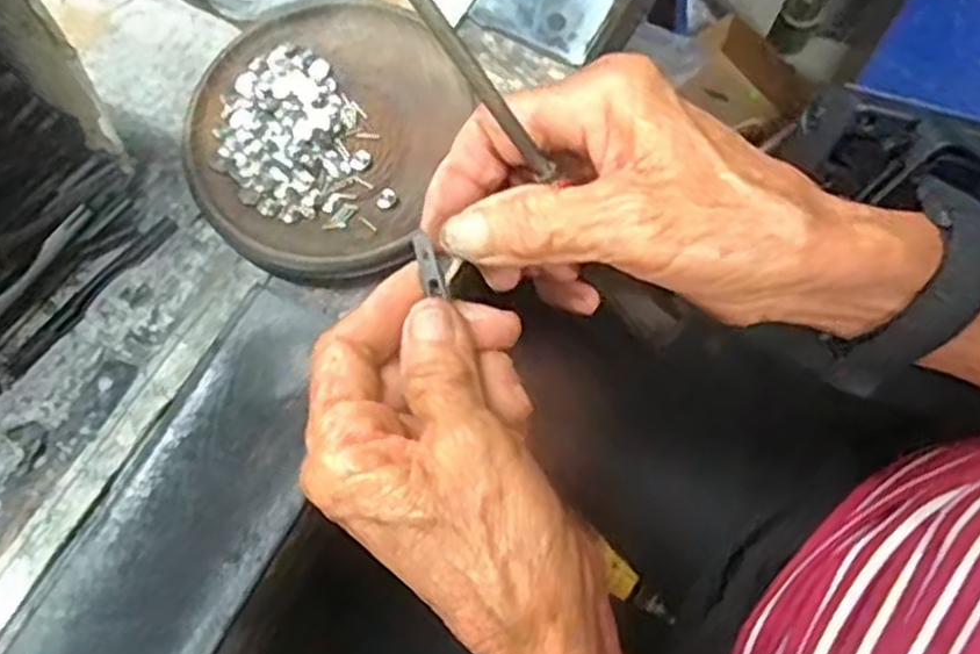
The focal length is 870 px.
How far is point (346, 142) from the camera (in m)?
0.33
